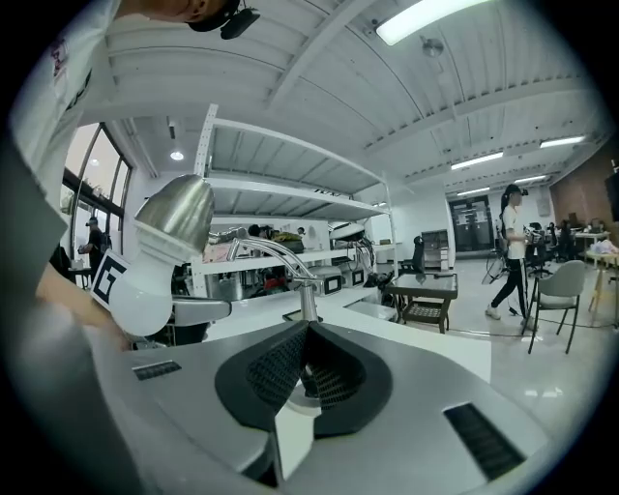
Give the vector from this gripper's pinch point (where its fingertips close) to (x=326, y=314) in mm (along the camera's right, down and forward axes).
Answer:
(81, 246, 497)

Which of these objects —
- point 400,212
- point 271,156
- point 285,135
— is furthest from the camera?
point 400,212

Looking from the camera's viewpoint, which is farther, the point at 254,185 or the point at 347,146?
the point at 347,146

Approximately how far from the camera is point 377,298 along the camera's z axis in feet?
6.53

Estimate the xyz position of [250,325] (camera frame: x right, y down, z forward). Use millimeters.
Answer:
(-254, 335, 553)

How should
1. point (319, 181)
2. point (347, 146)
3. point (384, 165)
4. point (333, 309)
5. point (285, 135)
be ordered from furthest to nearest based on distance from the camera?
point (384, 165) → point (347, 146) → point (319, 181) → point (285, 135) → point (333, 309)

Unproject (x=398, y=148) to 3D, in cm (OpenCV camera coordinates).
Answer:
(172.6, -190.6, 223.5)

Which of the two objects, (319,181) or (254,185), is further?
(319,181)

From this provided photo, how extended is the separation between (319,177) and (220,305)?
5.243ft

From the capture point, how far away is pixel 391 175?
127.81 inches

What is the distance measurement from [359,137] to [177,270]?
4.07 meters

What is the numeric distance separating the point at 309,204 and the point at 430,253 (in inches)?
176.04

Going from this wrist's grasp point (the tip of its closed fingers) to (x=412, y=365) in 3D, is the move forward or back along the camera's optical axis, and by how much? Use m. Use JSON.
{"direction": "back", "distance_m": 0.059}

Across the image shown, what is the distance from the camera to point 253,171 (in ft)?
4.08

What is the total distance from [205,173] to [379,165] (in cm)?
329.7

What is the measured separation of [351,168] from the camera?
1.34m

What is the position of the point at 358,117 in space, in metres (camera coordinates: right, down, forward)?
(0.693, -1.843, 1.607)

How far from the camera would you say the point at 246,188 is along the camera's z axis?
2.308ft

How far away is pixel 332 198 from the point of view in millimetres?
1049

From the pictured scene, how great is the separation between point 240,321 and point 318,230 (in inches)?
150.01

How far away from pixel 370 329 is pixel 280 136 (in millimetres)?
1178

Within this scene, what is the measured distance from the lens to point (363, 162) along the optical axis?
2627 millimetres

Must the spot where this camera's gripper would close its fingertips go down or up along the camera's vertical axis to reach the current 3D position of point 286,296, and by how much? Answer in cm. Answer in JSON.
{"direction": "down", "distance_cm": 38.5}

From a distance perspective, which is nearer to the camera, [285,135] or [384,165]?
[285,135]

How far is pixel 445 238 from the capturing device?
131.25 inches

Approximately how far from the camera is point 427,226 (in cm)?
377.1

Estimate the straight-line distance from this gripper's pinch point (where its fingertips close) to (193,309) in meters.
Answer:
0.15
